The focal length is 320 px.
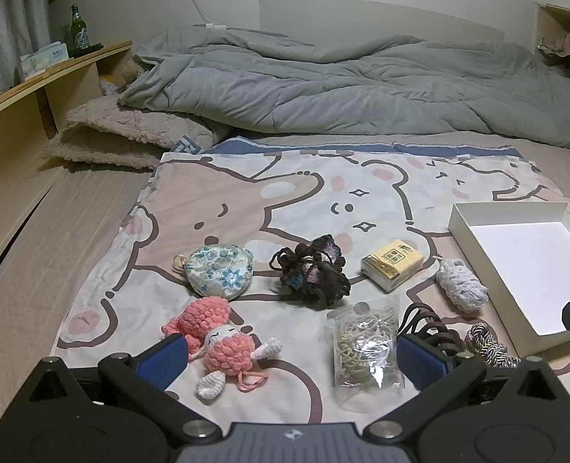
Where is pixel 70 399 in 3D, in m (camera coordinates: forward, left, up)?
(0.058, 0.056, -0.041)

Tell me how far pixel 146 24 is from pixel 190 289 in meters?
1.28

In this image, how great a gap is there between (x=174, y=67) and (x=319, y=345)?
2.413 feet

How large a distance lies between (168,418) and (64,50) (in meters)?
1.21

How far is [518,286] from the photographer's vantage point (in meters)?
0.37

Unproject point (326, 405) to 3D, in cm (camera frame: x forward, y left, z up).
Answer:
(27.5, -4.0, -17.0)

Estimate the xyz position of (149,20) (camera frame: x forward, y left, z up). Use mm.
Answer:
(1054, 586, 934)

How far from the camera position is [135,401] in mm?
65

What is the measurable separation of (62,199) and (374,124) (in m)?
0.85

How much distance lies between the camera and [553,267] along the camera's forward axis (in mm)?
393

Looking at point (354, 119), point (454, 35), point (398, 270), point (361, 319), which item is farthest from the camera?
point (454, 35)

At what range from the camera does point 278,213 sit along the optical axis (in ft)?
1.80

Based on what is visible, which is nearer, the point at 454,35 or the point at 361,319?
the point at 361,319

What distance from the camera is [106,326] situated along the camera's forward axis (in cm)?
34.7

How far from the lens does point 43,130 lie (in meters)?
0.90

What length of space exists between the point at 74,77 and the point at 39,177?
43.2 centimetres

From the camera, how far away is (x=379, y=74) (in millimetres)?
975

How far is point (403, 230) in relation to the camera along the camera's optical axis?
493 millimetres

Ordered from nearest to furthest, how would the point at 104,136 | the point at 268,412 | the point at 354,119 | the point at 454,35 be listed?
1. the point at 268,412
2. the point at 104,136
3. the point at 354,119
4. the point at 454,35

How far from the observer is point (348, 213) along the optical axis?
1.743 ft

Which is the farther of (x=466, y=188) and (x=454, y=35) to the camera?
(x=454, y=35)

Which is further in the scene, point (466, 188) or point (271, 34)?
point (271, 34)

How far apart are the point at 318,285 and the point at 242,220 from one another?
0.714 ft
